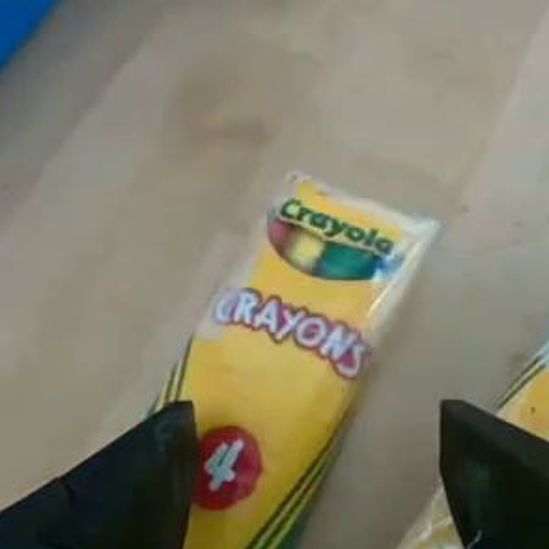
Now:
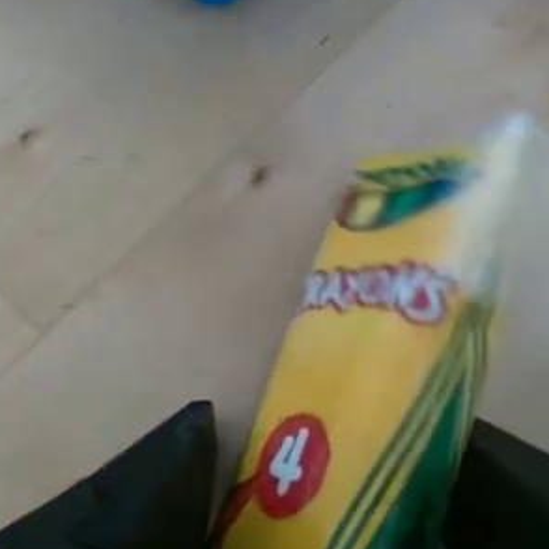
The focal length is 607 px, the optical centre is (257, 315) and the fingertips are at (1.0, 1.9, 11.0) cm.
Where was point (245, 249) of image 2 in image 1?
out of view
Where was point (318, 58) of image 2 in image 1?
[3, 204]
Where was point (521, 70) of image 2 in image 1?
[192, 170]
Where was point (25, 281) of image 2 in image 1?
out of view
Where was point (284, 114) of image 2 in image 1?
out of view
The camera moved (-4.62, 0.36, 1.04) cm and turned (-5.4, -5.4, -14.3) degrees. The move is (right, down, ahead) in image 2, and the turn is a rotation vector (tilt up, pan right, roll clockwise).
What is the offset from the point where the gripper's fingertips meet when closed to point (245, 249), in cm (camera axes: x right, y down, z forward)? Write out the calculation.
In image 1: out of view, so can't triangulate
Depth by eye ≈ 11.4 cm
Right of the camera = (x - centre x) · depth / focal length = (245 - 257) · 11.4 / 607 = -0.2 cm
Down from the camera = (y - centre y) · depth / focal length = (249 - 315) · 11.4 / 607 = -1.2 cm
Offset = (right, down, depth) - fingertips = (-0.2, -1.2, 11.4) - (1.0, 1.9, 11.0) = (-1.2, -3.1, 0.4) cm
Between the fingers? no
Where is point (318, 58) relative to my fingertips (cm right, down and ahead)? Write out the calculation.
In image 1: (3, 204)
Lens distortion: small
Corrected for the turn = (3, 204) rotated by (5.4, 5.4, 14.3) degrees = (103, 96)
Disparity in x = 103 - 318 = -215 px
Pixels from centre = 103 - 257 = -154 px
Depth = (focal length · move right - pixels from centre · move ahead) / disparity = (607 · (-4.62) - (-154) · 1.04) / (-215) = (-2804.34 - (-160.16)) / (-215) = -2644.18 / (-215) = 12.3 cm
Right of the camera = (x - centre x) · depth / focal length = (318 - 257) · 12.3 / 607 = 1.2 cm
Down from the camera = (y - centre y) · depth / focal length = (58 - 315) · 12.3 / 607 = -5.2 cm
Offset = (right, down, depth) - fingertips = (1.2, -5.2, 12.3) - (1.0, 1.9, 11.0) = (0.2, -7.1, 1.3) cm
Between the fingers? no
